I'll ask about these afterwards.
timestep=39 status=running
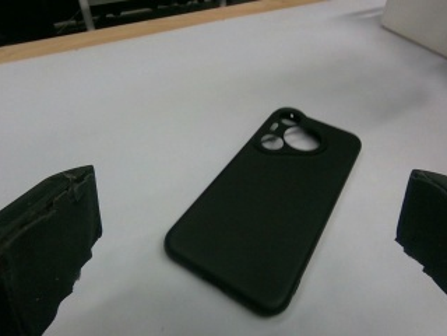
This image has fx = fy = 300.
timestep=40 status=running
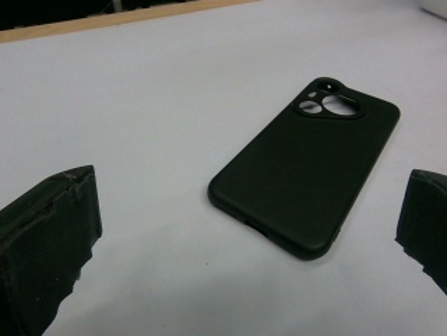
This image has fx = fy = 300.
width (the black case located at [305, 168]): 7.6 cm
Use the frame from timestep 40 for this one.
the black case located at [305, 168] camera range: 19.4 cm
